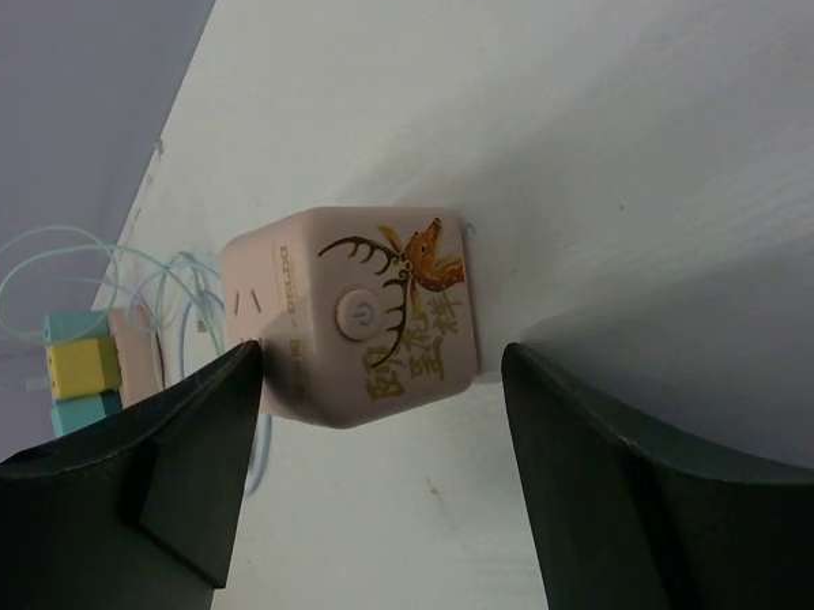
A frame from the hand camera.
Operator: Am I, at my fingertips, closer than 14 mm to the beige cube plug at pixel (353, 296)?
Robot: Nope
